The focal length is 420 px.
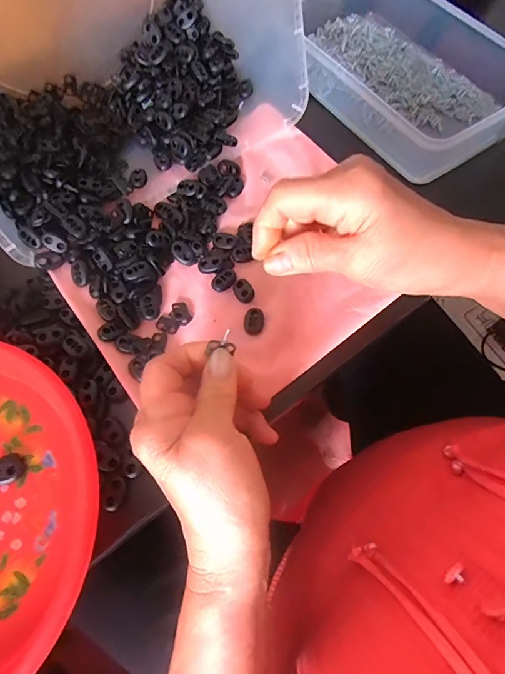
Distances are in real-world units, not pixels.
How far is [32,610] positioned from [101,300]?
208 mm

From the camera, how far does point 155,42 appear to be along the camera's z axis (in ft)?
1.276

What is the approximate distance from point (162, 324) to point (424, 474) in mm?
225

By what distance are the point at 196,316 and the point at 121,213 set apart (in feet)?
0.357

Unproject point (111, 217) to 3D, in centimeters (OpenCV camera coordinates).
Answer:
(-11.6, -9.8, 34.2)

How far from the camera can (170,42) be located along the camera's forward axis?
1.277 feet

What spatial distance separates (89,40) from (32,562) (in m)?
0.433

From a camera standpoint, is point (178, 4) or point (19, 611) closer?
point (19, 611)

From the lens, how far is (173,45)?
0.390 m

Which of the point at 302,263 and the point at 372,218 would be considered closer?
the point at 372,218

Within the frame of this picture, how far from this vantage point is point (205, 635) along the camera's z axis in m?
0.216

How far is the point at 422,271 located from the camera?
0.754 feet

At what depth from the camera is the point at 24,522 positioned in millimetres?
269

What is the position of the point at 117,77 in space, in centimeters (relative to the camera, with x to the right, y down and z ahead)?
(-13.1, -25.2, 40.4)

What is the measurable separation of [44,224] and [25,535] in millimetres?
228

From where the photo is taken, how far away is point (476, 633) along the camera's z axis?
0.184 metres

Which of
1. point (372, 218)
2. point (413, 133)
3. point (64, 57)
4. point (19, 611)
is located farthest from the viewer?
point (64, 57)

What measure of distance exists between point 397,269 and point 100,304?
223 millimetres

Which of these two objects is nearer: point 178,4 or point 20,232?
point 20,232

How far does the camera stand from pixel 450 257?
22.7cm

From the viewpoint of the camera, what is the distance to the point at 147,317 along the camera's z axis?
32.8 cm

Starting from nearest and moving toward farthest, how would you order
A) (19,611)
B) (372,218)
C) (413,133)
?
(372,218) → (19,611) → (413,133)

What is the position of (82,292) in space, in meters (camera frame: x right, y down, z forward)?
(-0.136, -0.035, 0.332)
